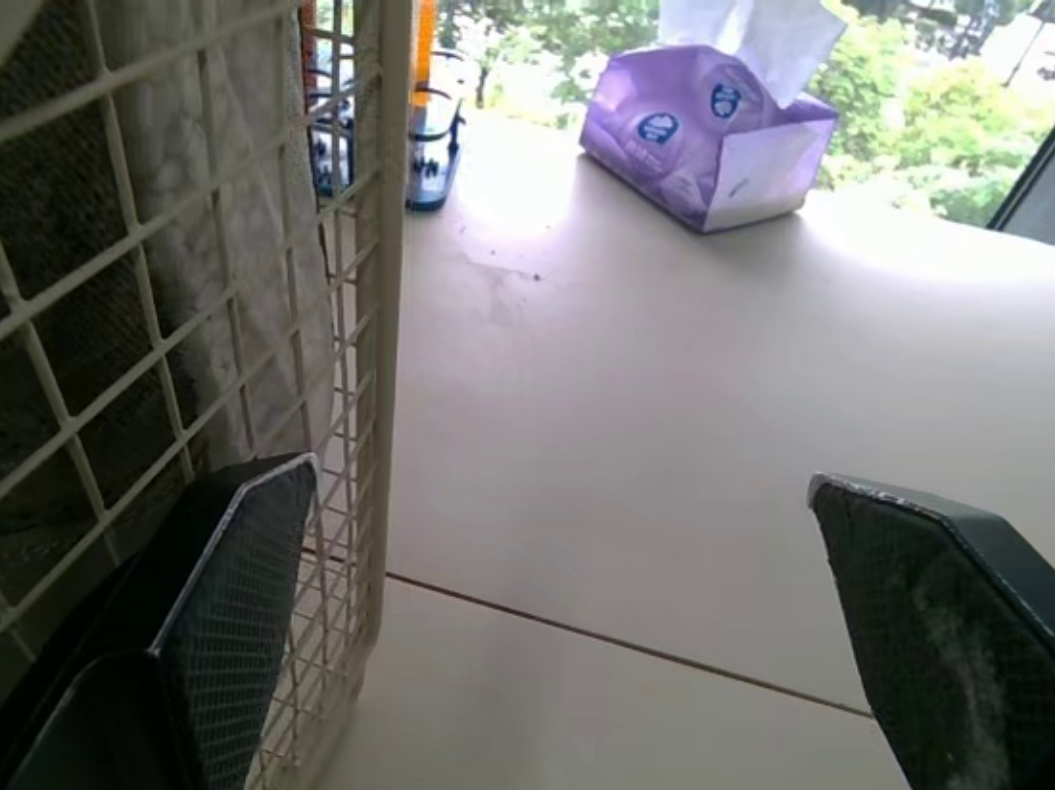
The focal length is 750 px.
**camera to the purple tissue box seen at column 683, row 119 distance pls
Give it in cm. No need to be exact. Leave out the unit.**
44

